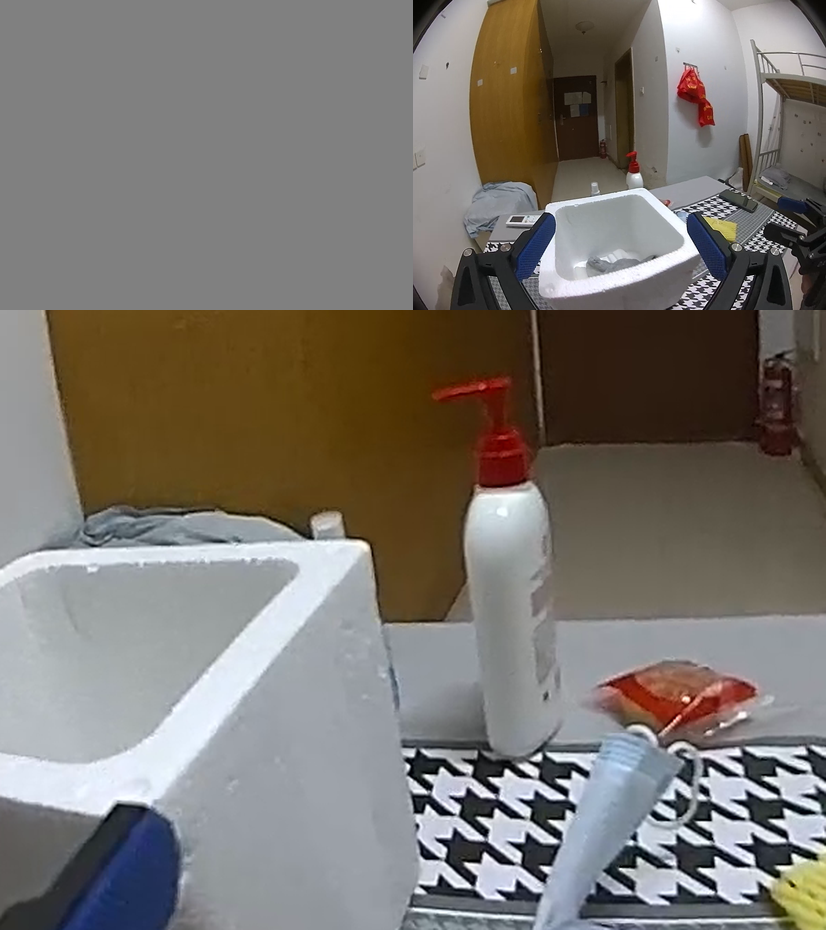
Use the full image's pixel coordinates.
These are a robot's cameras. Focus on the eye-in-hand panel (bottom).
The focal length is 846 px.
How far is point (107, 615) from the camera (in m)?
0.34
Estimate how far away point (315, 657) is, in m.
0.26
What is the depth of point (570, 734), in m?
0.47
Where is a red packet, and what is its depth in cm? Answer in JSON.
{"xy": [676, 695], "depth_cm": 45.8}
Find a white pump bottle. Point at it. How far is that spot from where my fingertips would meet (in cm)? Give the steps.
Where the fingertips would meet: pixel (533, 801), depth ≈ 12.9 cm
White pump bottle: pixel (511, 623), depth ≈ 42.4 cm
Forward = object depth - fingertip depth = 42.4 - 12.9 = 29.5 cm
Right of the fingertips ≈ -0.9 cm
Down from the fingertips ≈ -0.9 cm
Total distance = sqrt(forward^2 + right^2 + down^2) = sqrt(29.5^2 + (-0.9)^2 + (-0.9)^2) = 29.5 cm
